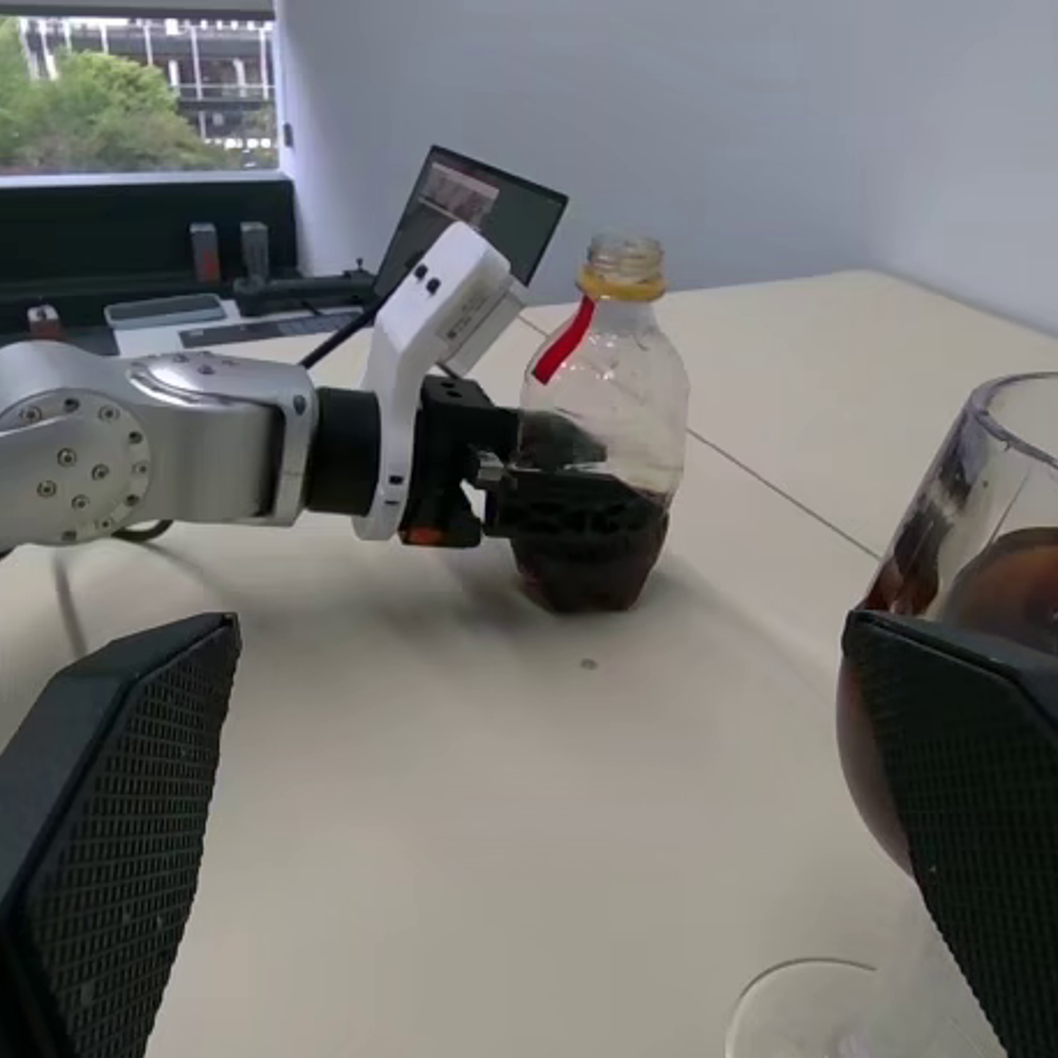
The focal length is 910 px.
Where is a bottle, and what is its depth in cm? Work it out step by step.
Position in the image: (604, 410)
Edges: (580, 611), (625, 237)
Span in pixels = sqrt((625 - 580)^2 + (611 - 237)^2) = 377 px
True span ≈ 15.5 cm
Distance from the camera = focal length * true span / span in pixels = 910 * 15.5 / 377 = 37.4 cm
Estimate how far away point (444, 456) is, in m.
0.36
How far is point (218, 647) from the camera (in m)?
0.10
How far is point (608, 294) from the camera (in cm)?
34.4
